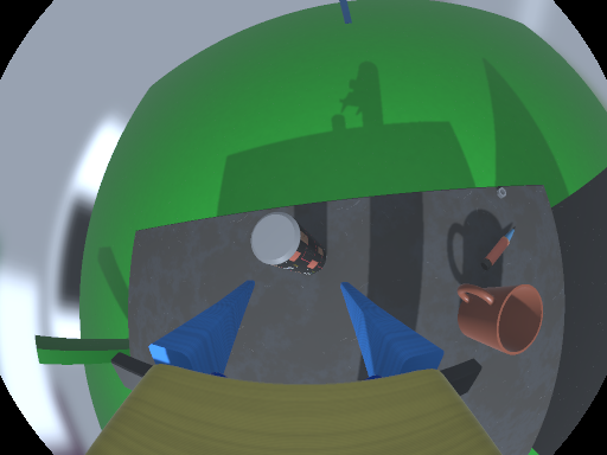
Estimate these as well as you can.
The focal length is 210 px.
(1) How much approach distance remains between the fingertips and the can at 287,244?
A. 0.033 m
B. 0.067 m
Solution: B
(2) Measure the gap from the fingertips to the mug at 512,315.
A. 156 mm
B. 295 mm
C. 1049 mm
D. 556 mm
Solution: B
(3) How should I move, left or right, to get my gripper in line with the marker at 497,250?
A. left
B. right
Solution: B
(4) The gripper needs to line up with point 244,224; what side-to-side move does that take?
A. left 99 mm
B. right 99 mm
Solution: A
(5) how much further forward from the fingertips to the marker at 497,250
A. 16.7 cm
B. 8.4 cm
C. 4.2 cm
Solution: B
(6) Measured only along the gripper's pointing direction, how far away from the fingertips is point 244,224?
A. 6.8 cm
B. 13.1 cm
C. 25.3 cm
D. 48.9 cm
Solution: C
